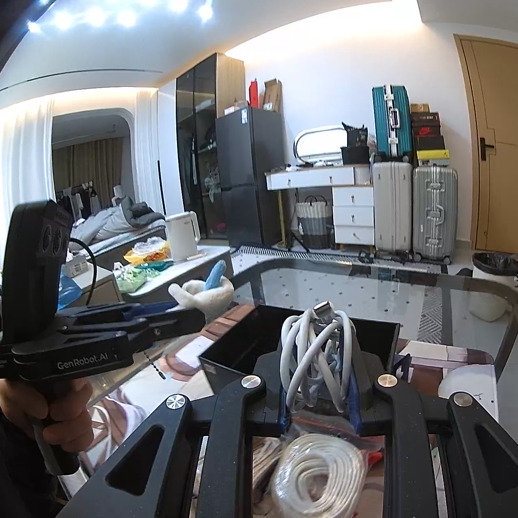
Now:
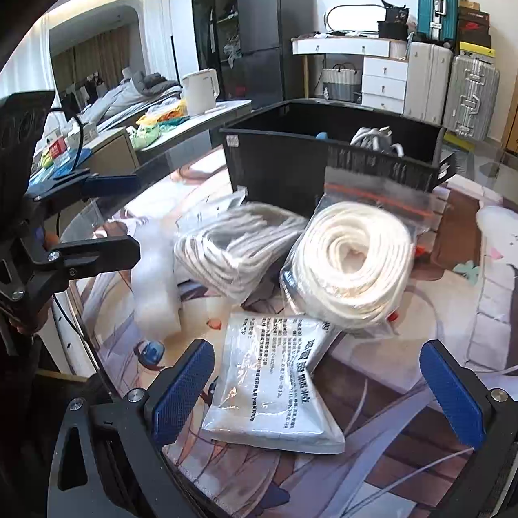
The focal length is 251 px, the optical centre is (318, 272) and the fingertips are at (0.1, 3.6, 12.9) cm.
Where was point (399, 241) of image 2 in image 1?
[352, 467]
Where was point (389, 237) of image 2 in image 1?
[344, 465]
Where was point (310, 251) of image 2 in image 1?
[284, 487]
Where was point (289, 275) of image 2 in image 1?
[272, 496]
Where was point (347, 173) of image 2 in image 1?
[309, 413]
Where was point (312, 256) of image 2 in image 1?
[285, 491]
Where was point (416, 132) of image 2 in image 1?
[376, 334]
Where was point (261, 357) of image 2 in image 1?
out of view
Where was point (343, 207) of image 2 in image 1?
[307, 441]
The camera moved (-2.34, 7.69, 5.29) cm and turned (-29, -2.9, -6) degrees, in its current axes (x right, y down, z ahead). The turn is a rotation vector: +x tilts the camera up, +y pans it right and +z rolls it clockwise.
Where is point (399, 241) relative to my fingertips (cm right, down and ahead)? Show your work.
In image 1: (352, 467)
Lens distortion: too large to triangulate
Depth ≈ 13.5 cm
Right of the camera ≈ 4.6 cm
Down from the camera ≈ -1.8 cm
Offset = (right, down, depth) - fingertips = (4.6, -1.8, 13.5) - (0.1, 3.6, 12.9) = (4.5, -5.4, 0.6) cm
Between the fingers? no
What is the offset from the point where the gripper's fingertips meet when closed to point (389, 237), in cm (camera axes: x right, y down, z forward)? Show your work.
In image 1: (344, 465)
Lens distortion: too large to triangulate
Depth ≈ 13.7 cm
Right of the camera ≈ 4.0 cm
Down from the camera ≈ -2.0 cm
Offset = (right, down, depth) - fingertips = (4.0, -2.0, 13.7) - (0.1, 3.6, 12.9) = (3.9, -5.6, 0.8) cm
Between the fingers? no
